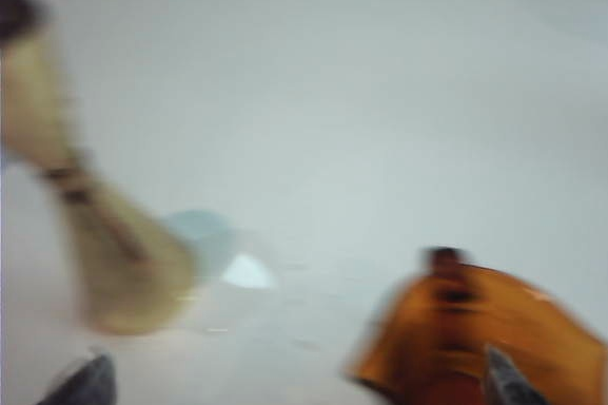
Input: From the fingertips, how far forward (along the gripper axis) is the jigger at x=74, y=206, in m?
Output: 0.072
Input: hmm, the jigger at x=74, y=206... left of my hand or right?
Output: left
